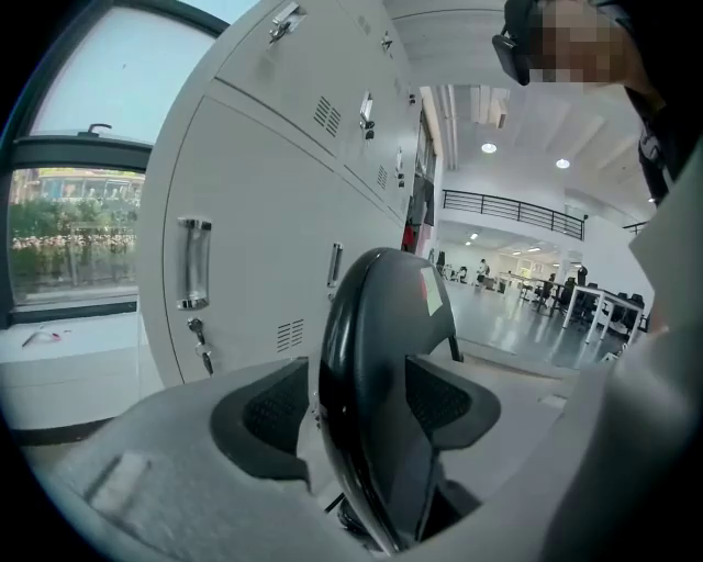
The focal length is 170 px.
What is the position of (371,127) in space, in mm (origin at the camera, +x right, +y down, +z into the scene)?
(43, -363, 327)

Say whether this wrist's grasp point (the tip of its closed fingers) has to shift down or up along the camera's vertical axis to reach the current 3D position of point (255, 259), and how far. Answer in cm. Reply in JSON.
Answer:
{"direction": "up", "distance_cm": 7.6}

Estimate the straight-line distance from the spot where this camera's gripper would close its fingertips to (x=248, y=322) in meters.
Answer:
0.209

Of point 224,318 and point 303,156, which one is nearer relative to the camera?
point 224,318

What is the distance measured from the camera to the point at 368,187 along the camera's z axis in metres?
0.435

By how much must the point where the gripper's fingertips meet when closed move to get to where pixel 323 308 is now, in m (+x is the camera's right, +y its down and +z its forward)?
(-0.081, 0.028, 0.281)

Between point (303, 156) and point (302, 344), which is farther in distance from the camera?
point (302, 344)

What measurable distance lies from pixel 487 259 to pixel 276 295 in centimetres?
774.1

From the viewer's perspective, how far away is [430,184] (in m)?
1.528

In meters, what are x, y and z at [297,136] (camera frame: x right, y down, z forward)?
(-0.091, -0.222, 0.212)

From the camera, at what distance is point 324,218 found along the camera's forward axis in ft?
1.055

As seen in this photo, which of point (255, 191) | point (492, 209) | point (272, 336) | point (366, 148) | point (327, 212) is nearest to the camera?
point (255, 191)

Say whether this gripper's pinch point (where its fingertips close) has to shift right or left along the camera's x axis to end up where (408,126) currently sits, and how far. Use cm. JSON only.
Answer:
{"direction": "right", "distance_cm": 23.9}

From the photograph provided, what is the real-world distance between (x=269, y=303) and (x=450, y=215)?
23.889 feet

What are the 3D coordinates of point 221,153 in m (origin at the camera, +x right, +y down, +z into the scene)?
(-0.155, -0.143, 0.136)

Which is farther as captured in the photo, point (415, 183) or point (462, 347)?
point (415, 183)

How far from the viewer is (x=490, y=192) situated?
15.860 ft

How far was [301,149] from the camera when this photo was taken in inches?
9.02

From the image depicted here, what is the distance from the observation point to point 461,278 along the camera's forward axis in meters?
6.356

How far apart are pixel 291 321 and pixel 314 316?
0.225 feet

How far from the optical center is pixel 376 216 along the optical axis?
51.9 cm

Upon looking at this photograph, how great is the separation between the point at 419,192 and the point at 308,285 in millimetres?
1574

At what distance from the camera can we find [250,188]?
184 millimetres

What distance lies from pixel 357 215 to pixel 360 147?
0.177 meters

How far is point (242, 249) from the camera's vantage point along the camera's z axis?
0.198 m

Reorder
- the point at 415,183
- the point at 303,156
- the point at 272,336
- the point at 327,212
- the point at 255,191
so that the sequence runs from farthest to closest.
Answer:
1. the point at 415,183
2. the point at 327,212
3. the point at 272,336
4. the point at 303,156
5. the point at 255,191

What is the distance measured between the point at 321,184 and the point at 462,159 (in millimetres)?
7850
